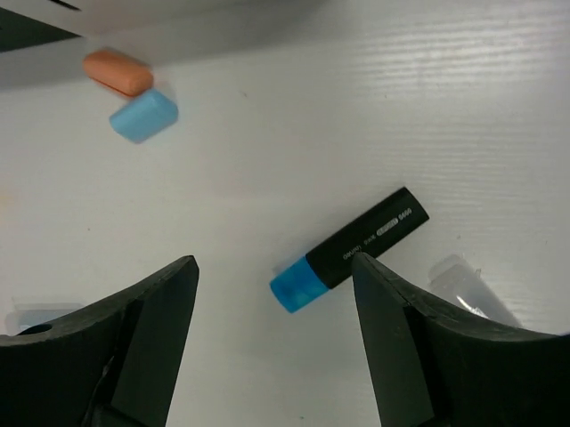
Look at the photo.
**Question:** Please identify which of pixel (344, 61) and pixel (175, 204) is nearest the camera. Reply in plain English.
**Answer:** Pixel (344, 61) sits closer.

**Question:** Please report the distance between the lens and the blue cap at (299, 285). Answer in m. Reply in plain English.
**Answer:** 0.218 meters.

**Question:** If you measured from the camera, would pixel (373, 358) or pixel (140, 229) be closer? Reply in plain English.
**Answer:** Closer: pixel (373, 358)

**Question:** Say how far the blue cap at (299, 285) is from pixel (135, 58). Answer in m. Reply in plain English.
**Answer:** I get 0.188 meters.

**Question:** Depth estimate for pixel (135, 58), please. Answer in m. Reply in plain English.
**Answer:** About 0.238 meters.

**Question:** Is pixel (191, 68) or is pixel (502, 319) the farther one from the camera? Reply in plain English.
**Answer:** I think pixel (191, 68).

